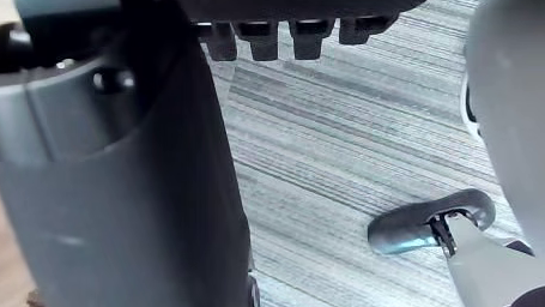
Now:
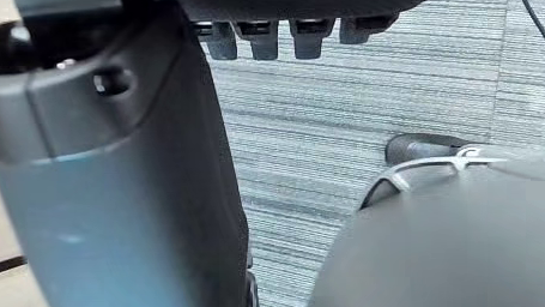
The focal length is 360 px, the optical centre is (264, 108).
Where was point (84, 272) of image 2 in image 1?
moved
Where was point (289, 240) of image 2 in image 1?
[347, 123]
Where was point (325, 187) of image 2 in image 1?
[394, 78]
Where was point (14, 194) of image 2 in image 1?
on the gripper
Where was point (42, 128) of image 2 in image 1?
on the gripper
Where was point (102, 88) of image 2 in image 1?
on the gripper
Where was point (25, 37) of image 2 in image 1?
on the gripper
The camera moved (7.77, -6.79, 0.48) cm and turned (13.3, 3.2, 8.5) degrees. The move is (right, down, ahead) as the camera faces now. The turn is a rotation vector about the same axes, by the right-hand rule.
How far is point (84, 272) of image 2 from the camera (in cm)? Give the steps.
Match in image 1: it moved, so can't triangulate
Depth ≈ 5.6 cm
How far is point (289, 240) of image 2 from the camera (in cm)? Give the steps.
Match in image 1: (347, 123)
Lens distortion: small
Corrected for the turn = (347, 123) rotated by (-13.3, -3.2, -8.5) degrees = (336, 197)
Shift in x = 336 - 289 = 47 px
Pixels from centre = 336 - 264 = 72 px
Depth = (focal length * move right - pixels from centre * move ahead) / shift = (360 * 7.77 - 72 * 0.48) / 47 = (2797.2 - 34.56) / 47 = 2762.64 / 47 = 58.8 cm
